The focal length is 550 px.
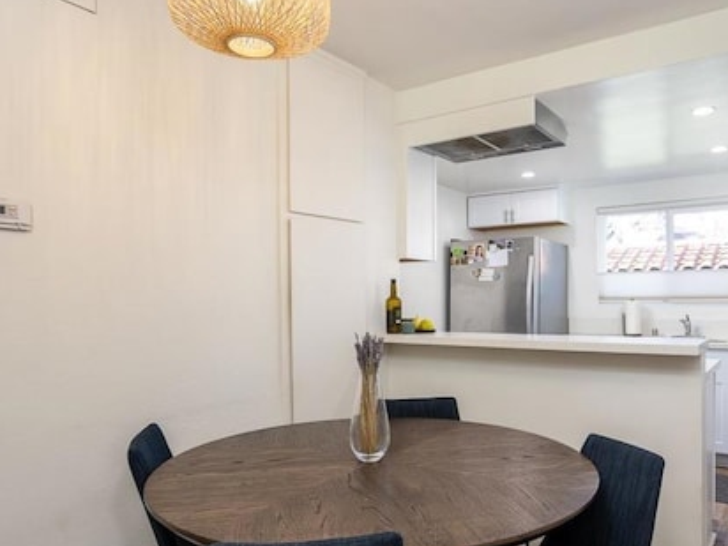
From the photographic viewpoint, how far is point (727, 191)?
13.8 ft

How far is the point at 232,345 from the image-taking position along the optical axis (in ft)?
7.82

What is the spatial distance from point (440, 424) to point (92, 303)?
128 cm

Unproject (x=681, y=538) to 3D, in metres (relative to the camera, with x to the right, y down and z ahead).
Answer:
(1.36, 1.14, 2.16)

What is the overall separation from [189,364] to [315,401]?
69 centimetres

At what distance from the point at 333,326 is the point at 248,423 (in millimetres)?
649

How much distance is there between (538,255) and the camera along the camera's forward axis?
4.27 m

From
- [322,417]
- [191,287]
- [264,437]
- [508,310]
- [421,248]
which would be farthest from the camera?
[508,310]

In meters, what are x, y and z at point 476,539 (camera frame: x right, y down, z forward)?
(0.22, 0.53, 1.03)

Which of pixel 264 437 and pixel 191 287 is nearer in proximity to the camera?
pixel 264 437

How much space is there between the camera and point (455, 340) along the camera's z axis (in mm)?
2827

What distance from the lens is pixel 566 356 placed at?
254 centimetres

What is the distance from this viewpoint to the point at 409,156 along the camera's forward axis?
10.9 ft

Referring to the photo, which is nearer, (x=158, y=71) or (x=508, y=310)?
(x=158, y=71)

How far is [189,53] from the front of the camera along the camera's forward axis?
91.0 inches

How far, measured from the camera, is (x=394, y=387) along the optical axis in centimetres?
318

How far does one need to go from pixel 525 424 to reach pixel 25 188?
89.1 inches

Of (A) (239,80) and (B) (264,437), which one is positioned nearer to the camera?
(B) (264,437)

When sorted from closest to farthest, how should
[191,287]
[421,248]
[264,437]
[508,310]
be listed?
[264,437], [191,287], [421,248], [508,310]

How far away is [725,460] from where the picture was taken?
377 cm

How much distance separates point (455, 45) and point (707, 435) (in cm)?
217

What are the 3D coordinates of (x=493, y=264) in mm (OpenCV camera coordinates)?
(1063, -66, 4389)

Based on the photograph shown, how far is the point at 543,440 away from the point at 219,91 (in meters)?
1.88
